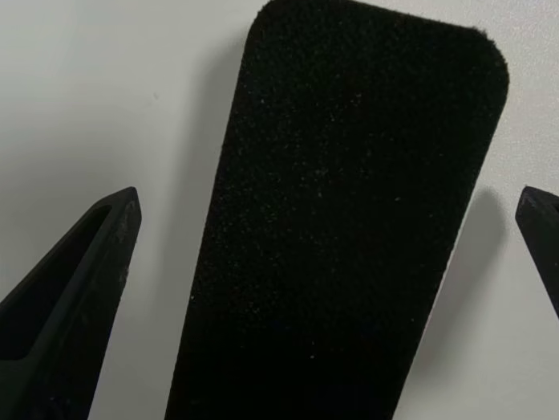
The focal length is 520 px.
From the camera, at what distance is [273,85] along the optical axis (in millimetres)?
112

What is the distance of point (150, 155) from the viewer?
0.16 m

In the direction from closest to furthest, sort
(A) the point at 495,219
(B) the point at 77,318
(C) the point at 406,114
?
(B) the point at 77,318 < (C) the point at 406,114 < (A) the point at 495,219

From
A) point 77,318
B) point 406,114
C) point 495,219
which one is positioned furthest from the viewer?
point 495,219

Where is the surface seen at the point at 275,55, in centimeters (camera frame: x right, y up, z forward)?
(-0.1, 3.3, 11.0)

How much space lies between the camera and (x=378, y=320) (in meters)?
0.12

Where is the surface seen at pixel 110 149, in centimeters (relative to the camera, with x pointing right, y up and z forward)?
(-5.2, 1.8, 15.9)

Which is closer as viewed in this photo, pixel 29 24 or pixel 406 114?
pixel 406 114

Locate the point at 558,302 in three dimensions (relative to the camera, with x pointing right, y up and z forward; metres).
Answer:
(0.057, -0.019, 0.105)

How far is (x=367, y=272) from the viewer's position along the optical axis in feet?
0.39

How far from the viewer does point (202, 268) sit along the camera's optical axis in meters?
0.12

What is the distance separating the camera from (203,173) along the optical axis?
0.15 meters

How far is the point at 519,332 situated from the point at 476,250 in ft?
0.09

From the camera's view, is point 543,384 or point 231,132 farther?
point 543,384

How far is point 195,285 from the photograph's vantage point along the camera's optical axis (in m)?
0.13

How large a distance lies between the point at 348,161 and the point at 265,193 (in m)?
0.02

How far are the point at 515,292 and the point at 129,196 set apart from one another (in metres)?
0.11

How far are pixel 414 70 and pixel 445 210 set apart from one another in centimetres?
3.1

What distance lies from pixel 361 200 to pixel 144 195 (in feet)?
0.24

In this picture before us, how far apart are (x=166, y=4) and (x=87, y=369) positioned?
103mm

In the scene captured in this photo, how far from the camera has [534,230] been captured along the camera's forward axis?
115 mm

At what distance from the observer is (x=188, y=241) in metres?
0.16

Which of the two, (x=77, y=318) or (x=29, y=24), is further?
(x=29, y=24)
